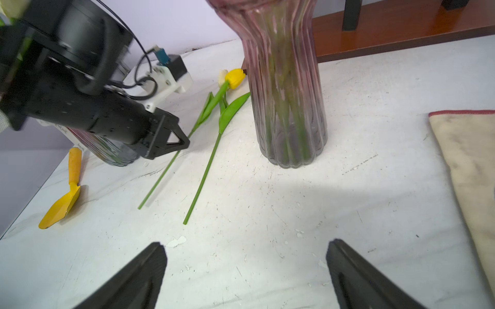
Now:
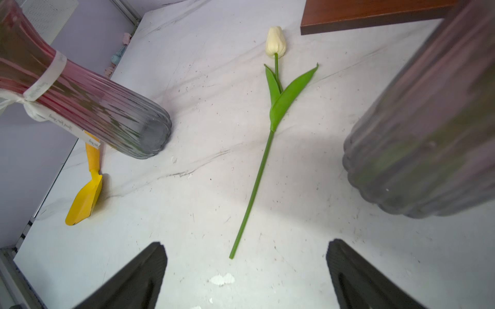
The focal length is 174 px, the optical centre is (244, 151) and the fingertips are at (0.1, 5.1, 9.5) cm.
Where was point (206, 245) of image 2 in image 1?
[166, 220]
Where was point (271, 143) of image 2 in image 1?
[219, 141]
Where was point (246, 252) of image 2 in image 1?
[196, 218]
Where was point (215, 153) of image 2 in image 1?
[179, 154]
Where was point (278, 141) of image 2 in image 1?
[224, 140]
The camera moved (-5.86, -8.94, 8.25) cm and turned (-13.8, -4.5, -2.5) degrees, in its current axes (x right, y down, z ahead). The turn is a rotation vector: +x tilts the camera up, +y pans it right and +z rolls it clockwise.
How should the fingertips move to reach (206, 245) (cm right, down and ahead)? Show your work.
Match in image 1: (166, 220)
Lens distortion: small
Corrected for the turn = (166, 220) rotated by (13.8, 4.5, 2.5) degrees = (184, 171)
Disparity in y = 171 - 245 = -74 px
Pixels from centre = 171 - 151 = 20 px
Depth = (focal length × move down - pixels from centre × move ahead) / disparity = (174 × (-8.94) - 20 × 8.25) / (-74) = (-1555.56 - 165) / (-74) = -1720.56 / (-74) = 23.3 cm
Right of the camera ≈ -5.0 cm
Down from the camera ≈ 11.9 cm
Offset = (right, down, depth) - fingertips = (-5.0, 11.9, 23.3) - (0.1, 5.1, 9.5) = (-5.1, 6.8, 13.8) cm
Between the fingers? no
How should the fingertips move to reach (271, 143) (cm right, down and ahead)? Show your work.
Match in image 1: (219, 141)
Lens distortion: small
Corrected for the turn = (219, 141) rotated by (13.8, 4.5, 2.5) degrees = (233, 97)
Disparity in y = 97 - 143 = -46 px
Pixels from centre = 97 - 151 = -54 px
Depth = (focal length × move down - pixels from centre × move ahead) / disparity = (174 × (-8.94) - (-54) × 8.25) / (-46) = (-1555.56 - (-445.5)) / (-46) = -1110.06 / (-46) = 24.1 cm
Right of the camera = (x - centre x) × depth / focal length = (271 - 244) × 24.1 / 174 = 3.7 cm
Down from the camera = (y - centre y) × depth / focal length = (143 - 151) × 24.1 / 174 = -1.1 cm
Offset = (right, down, depth) - fingertips = (3.7, -1.1, 24.1) - (0.1, 5.1, 9.5) = (3.6, -6.2, 14.6) cm
Between the fingers? no
